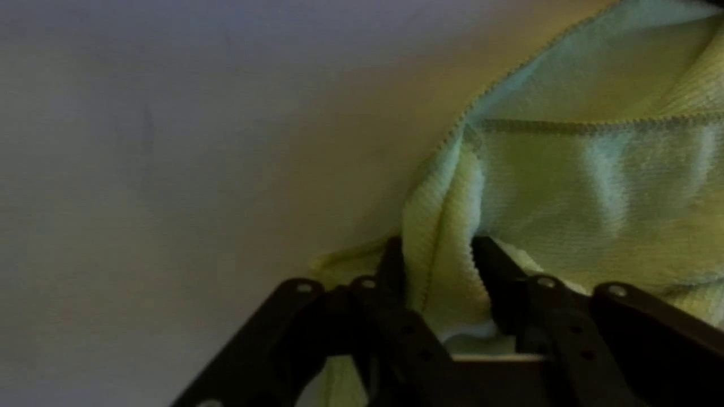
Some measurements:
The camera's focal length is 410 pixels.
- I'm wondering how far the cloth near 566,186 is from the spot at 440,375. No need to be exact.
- 0.11 metres
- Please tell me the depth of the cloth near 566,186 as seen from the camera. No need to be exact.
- 0.16 metres
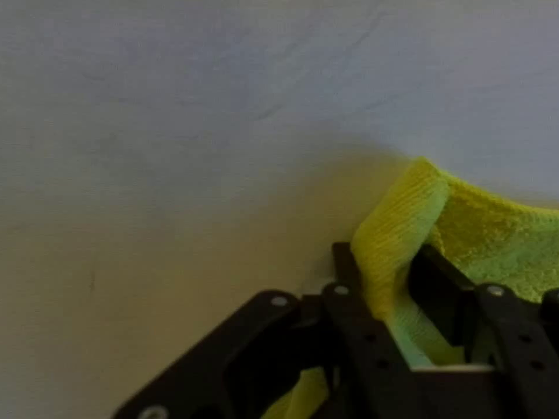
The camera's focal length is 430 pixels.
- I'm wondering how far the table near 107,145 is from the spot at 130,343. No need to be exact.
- 0.08 metres
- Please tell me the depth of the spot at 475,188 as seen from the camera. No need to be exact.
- 0.15 metres
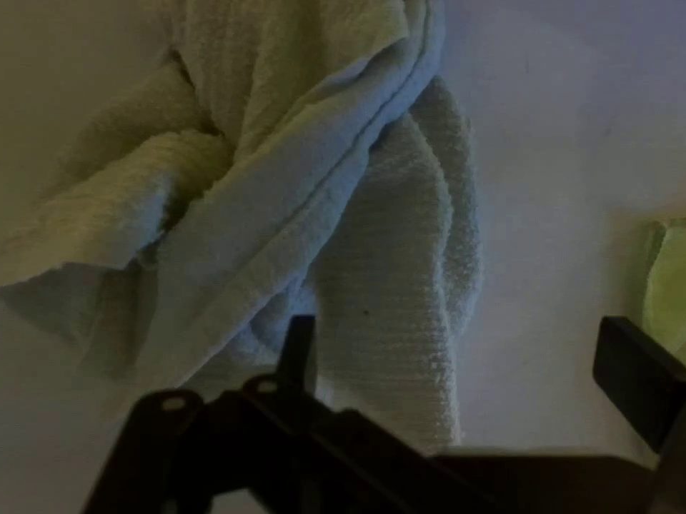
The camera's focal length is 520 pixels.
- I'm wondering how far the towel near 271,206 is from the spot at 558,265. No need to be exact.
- 0.15 metres
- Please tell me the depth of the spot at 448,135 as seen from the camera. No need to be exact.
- 0.21 metres
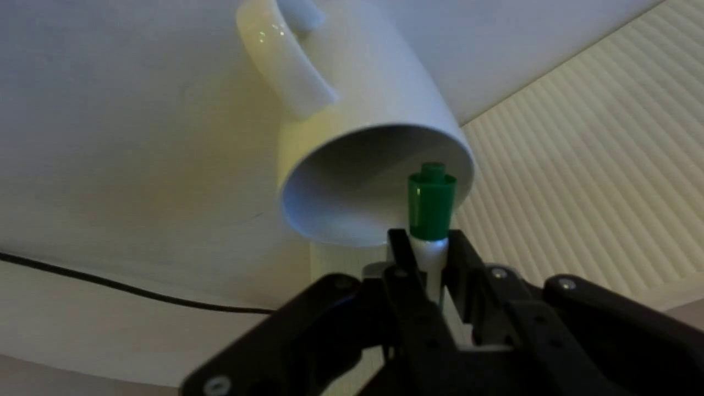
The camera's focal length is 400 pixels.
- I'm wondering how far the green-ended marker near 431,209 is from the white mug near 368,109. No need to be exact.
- 0.04 metres
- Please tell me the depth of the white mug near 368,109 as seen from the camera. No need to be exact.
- 0.15 metres
